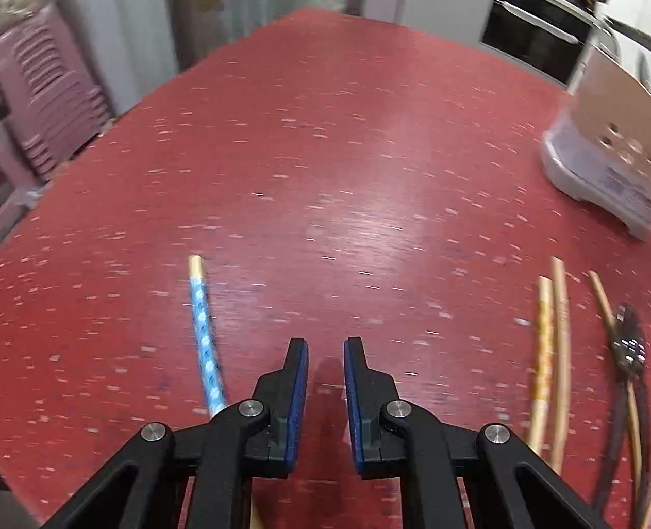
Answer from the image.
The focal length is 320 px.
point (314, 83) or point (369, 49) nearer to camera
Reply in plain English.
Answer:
The closer one is point (314, 83).
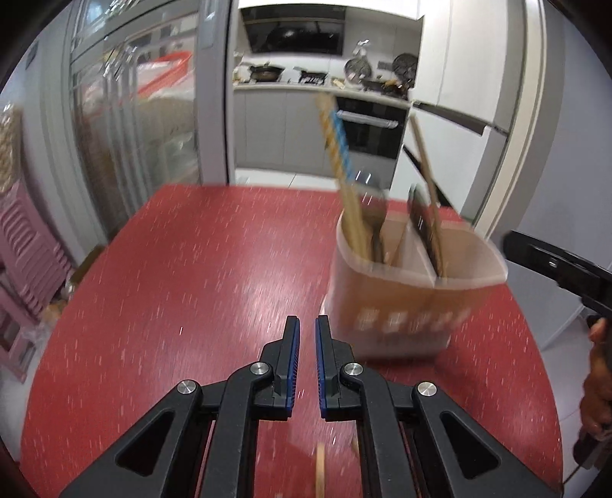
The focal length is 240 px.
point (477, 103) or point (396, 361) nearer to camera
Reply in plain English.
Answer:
The closer one is point (396, 361).
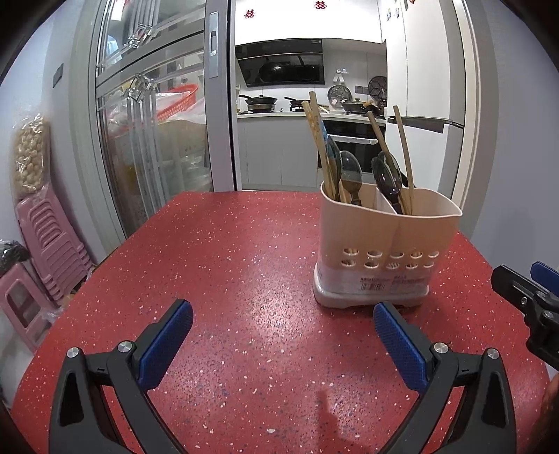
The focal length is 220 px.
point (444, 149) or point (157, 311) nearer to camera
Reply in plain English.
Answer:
The closer one is point (157, 311).
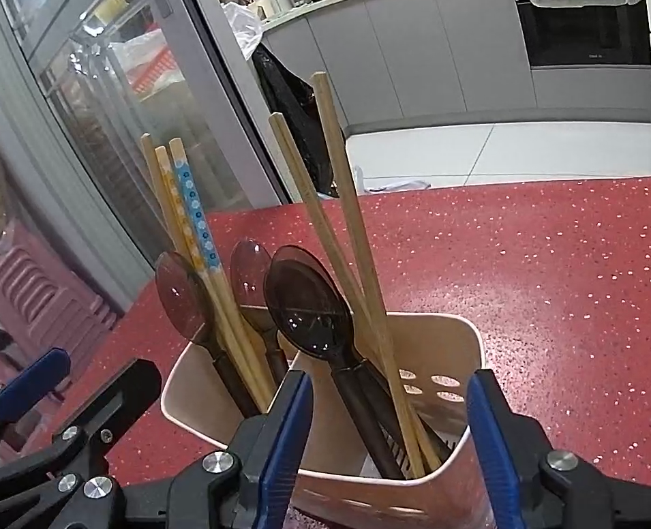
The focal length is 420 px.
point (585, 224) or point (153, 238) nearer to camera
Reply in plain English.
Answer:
The closer one is point (585, 224).
